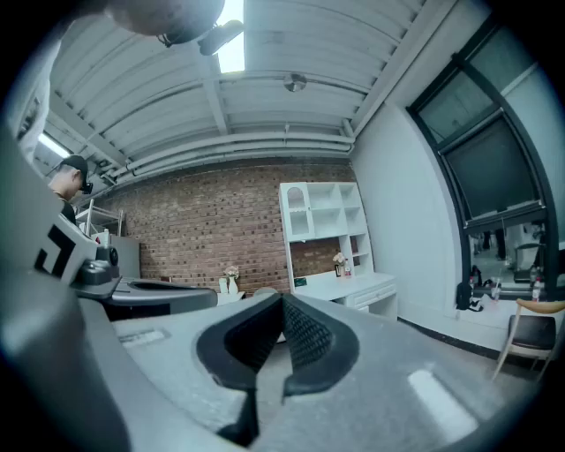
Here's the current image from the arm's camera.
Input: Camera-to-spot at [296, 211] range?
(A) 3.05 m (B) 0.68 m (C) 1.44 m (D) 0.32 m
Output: (C)
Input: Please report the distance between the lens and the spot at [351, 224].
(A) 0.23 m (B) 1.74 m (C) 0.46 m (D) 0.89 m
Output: (B)
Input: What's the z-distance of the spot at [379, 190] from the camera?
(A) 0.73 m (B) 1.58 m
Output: (B)
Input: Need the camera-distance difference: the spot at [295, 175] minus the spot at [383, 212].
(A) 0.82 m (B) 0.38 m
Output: (B)
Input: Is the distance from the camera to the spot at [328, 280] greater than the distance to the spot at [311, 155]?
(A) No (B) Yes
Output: (A)
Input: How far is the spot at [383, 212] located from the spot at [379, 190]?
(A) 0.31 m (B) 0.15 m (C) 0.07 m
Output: (A)
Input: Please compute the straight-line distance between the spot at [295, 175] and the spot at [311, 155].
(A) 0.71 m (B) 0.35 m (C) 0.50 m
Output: (C)
